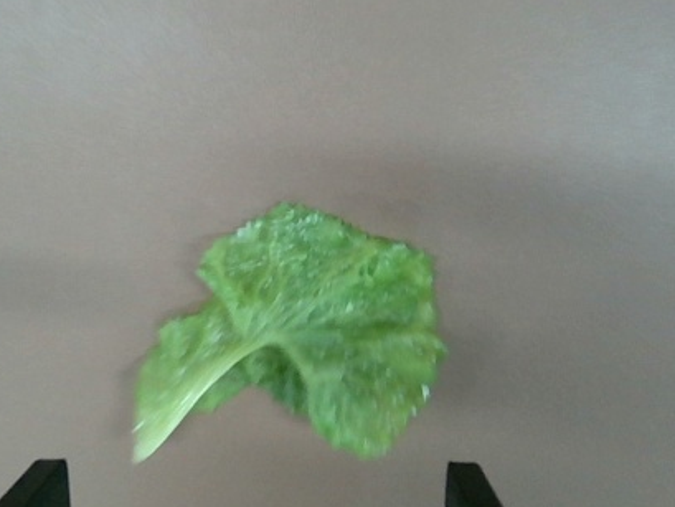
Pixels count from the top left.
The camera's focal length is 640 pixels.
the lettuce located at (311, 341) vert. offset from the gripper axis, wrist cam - Up: 8 millimetres.
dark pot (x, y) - No dark pot visible.
